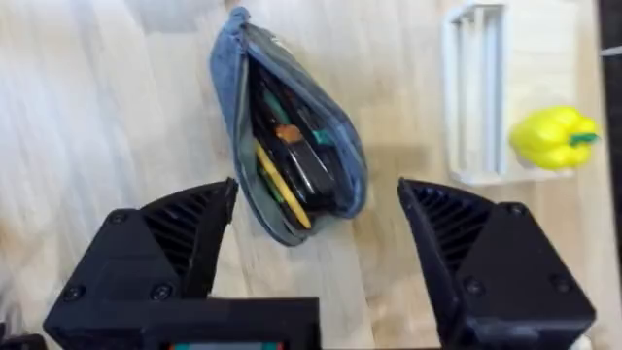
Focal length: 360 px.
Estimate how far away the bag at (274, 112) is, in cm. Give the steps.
Real size ≈ 23.1 cm
Edge pixels: (228, 19), (329, 222)
Apparent size = √((329 - 228)² + (222 - 19)²) = 227 px
Depth = focal length · real size / apparent size = 360 · 23.1 / 227 = 36.6 cm
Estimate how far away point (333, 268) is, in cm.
42.5
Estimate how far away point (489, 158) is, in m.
0.374
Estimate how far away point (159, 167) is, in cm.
40.5
